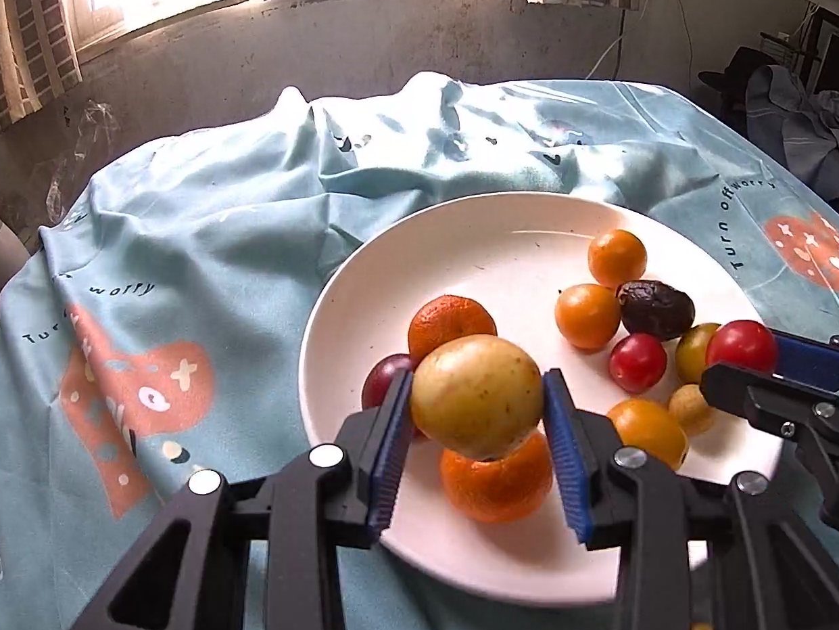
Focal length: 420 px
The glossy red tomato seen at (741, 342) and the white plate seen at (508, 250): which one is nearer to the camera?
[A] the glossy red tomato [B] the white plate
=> A
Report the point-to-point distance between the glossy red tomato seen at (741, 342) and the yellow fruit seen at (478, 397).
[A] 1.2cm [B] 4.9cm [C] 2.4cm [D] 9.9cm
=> D
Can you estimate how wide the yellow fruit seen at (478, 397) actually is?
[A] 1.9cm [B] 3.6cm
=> B
